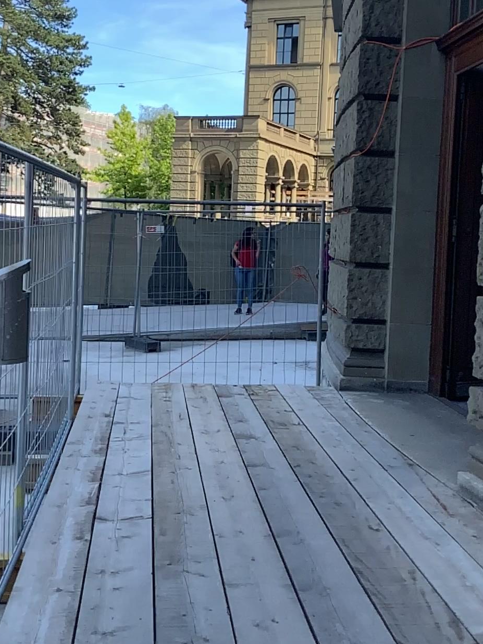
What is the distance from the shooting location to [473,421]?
4.58m

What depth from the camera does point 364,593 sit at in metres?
3.38

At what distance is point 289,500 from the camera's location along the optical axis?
4448mm

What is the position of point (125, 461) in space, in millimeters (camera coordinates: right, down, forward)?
(-689, 824, 5063)

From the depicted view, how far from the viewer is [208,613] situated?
319cm

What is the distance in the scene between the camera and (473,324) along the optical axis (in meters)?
4.59

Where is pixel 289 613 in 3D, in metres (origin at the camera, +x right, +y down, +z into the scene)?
(0.18, 1.08, 3.21)

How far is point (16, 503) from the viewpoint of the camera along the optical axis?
389cm

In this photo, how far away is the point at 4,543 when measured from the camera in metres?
4.14

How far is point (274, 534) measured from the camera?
3975mm

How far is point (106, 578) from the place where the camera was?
3.48 metres

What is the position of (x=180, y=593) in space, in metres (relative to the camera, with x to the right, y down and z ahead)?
(-0.24, 1.05, 3.35)
